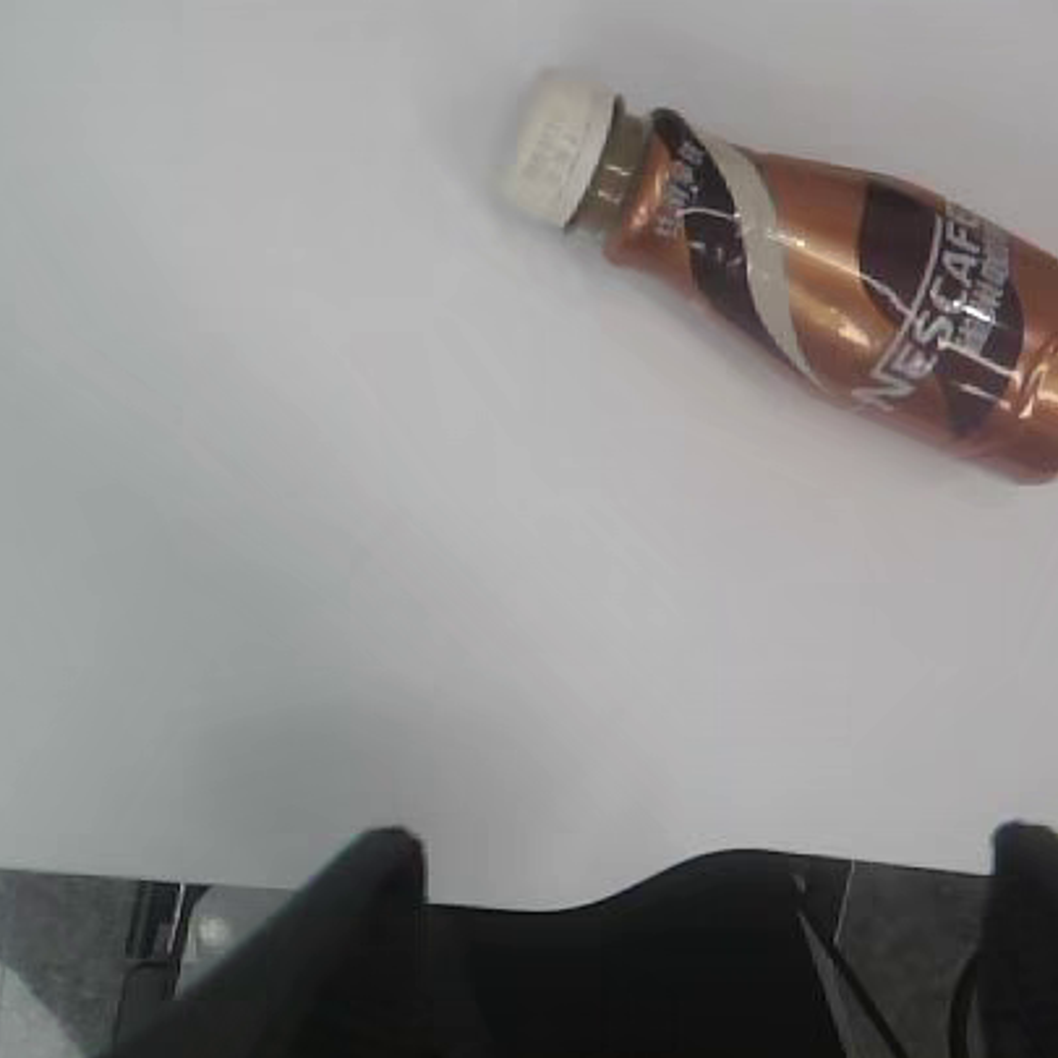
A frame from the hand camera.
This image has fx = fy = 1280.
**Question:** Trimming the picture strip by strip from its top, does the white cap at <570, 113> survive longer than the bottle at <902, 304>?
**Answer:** no

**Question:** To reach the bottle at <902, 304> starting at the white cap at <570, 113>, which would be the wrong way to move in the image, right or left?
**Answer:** left

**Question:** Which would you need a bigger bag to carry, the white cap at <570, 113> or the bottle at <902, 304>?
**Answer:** the bottle

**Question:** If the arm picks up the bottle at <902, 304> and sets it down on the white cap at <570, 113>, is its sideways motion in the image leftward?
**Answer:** yes

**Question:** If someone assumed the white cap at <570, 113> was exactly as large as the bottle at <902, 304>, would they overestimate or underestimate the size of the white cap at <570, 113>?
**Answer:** overestimate

